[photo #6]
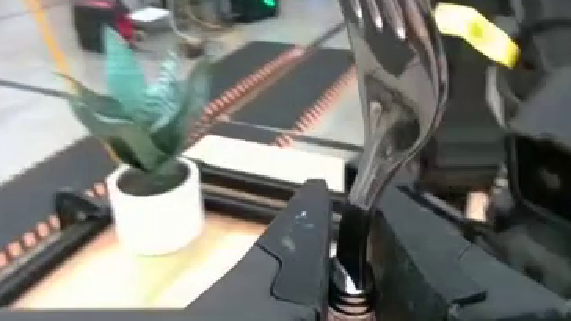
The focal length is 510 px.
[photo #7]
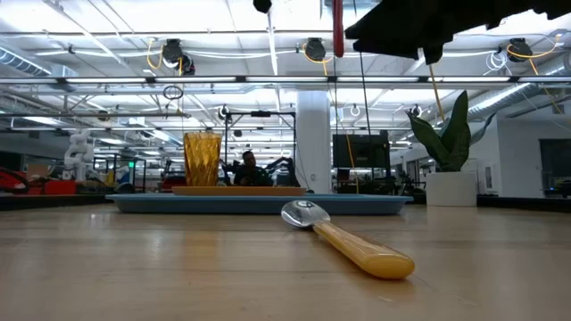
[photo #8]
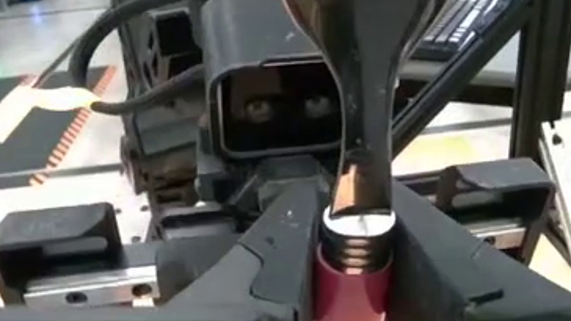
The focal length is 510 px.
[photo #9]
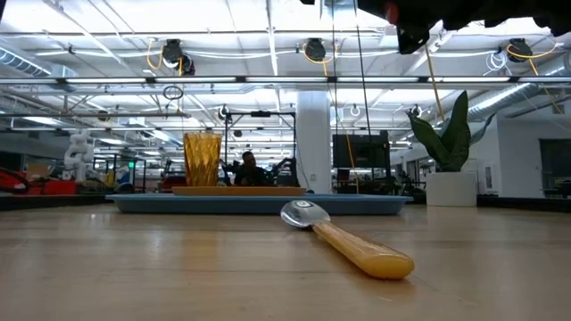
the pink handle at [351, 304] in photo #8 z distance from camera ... 9 cm.
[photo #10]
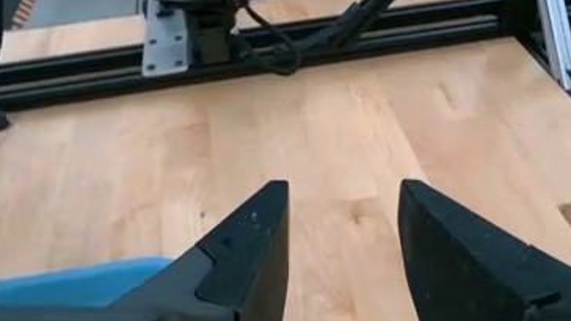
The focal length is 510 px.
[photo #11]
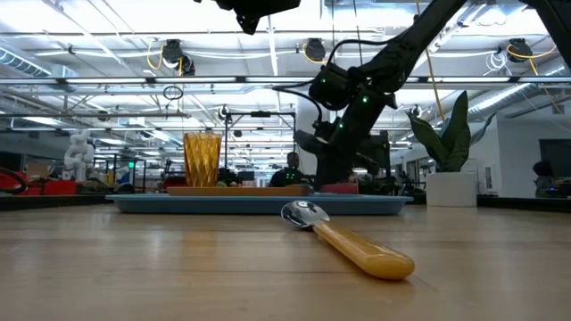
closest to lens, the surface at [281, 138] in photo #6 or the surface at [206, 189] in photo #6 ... The surface at [206, 189] in photo #6.
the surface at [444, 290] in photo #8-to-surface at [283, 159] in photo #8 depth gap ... 11 cm.
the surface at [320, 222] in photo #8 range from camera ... 9 cm.
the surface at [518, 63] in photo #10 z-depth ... 56 cm.
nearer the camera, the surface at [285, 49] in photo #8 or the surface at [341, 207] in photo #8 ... The surface at [341, 207] in photo #8.
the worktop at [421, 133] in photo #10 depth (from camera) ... 49 cm.
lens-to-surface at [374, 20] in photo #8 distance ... 8 cm.
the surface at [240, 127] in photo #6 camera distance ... 274 cm.
